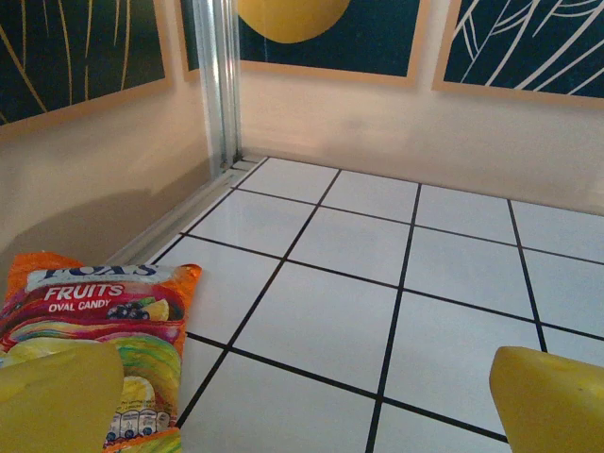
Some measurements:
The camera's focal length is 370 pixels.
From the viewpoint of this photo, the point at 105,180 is 36.4 cm away.
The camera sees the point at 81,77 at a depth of 31.8 cm.
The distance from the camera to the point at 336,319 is 26.6 cm.
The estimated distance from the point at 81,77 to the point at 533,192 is 49.4 cm.
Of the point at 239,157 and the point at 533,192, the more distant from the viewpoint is the point at 239,157.
